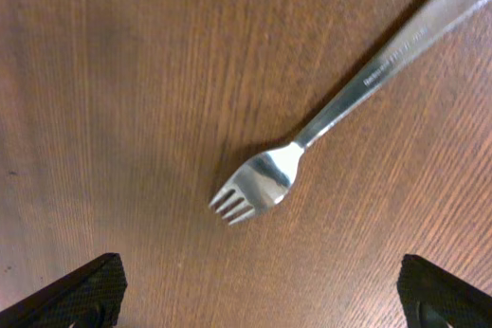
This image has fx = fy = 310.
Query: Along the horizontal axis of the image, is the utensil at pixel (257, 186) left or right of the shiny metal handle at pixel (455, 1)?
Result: left
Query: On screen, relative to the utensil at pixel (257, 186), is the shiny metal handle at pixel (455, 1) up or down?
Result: up
